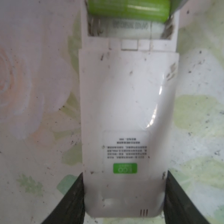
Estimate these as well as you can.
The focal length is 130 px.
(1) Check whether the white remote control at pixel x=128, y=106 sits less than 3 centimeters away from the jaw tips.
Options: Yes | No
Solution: No
